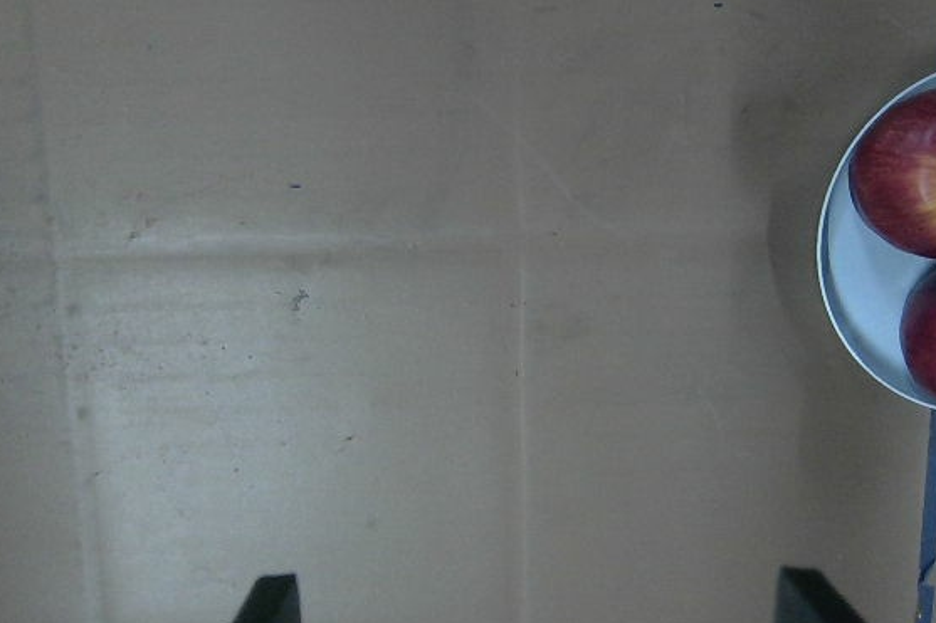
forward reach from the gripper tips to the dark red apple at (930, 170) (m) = 0.19
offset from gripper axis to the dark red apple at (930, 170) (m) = right: 0.19, up: 0.10
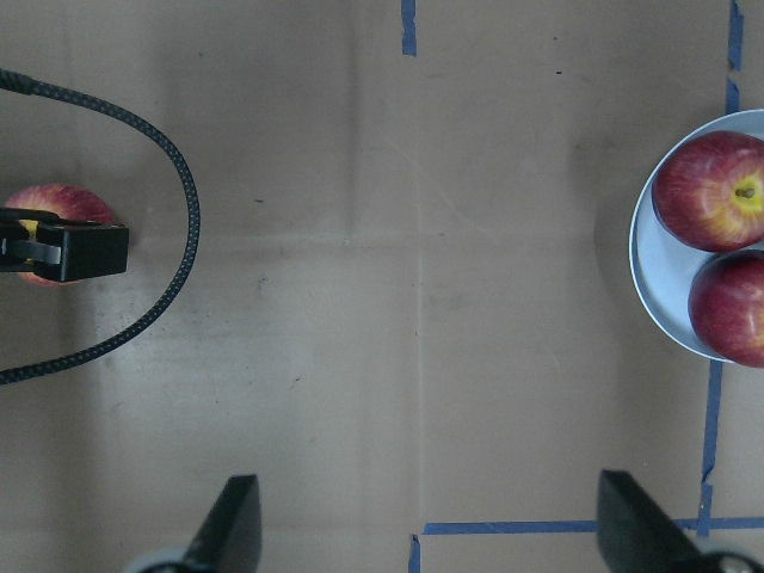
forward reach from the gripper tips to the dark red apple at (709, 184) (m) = 0.19
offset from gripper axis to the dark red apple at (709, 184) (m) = right: 0.19, up: 0.10
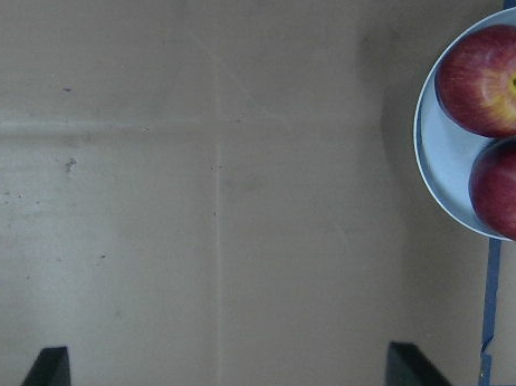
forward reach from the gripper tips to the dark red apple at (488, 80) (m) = 0.19
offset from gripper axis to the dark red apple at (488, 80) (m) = right: 0.19, up: 0.10
